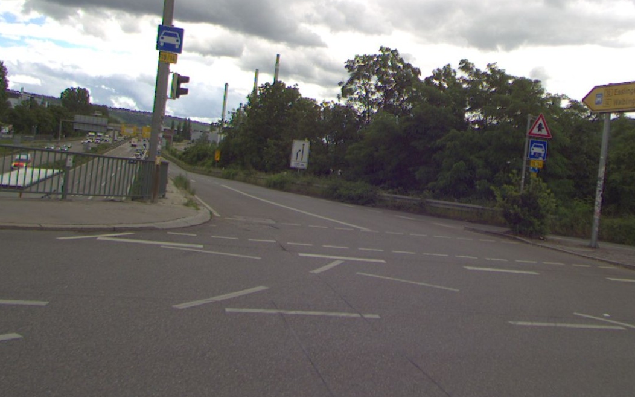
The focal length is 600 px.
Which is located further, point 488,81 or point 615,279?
point 488,81

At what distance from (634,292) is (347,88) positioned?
40.2 meters

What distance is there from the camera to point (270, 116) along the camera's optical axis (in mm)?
73128

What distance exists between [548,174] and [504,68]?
6.38 m

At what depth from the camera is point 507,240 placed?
55.8 feet

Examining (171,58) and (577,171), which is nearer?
(171,58)

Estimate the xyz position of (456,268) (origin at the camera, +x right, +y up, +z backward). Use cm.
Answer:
(238, -115, -1002)

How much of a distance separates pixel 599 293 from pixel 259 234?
6.38 metres

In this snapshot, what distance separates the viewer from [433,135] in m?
33.3

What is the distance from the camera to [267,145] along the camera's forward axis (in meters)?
71.4

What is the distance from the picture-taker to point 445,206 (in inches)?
1115

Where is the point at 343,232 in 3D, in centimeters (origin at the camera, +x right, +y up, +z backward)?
(63, -78, -1416)

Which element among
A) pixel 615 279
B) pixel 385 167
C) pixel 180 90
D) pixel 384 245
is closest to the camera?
pixel 615 279

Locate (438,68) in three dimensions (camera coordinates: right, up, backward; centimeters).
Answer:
(1022, 1053, -4893)

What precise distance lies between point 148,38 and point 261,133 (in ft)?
188

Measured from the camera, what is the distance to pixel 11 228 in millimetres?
9463

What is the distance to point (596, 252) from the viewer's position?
49.7 feet

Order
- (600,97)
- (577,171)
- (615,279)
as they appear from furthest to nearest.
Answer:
(577,171) > (600,97) > (615,279)

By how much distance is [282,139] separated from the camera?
7252 centimetres

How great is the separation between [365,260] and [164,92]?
9.86 m

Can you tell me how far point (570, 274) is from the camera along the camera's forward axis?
1087cm

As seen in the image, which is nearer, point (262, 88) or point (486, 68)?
point (486, 68)

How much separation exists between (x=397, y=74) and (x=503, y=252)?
33058 mm
